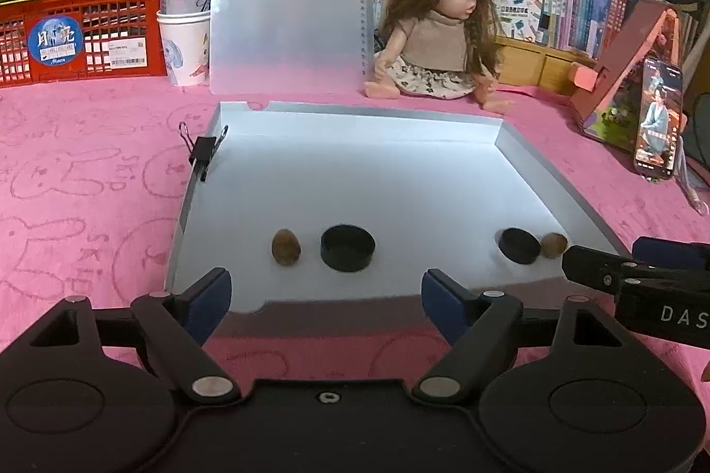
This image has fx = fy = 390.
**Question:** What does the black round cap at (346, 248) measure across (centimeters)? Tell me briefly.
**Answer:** 3.3 centimeters wide.

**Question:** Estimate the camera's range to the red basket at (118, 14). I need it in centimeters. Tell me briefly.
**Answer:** Around 45.2 centimeters.

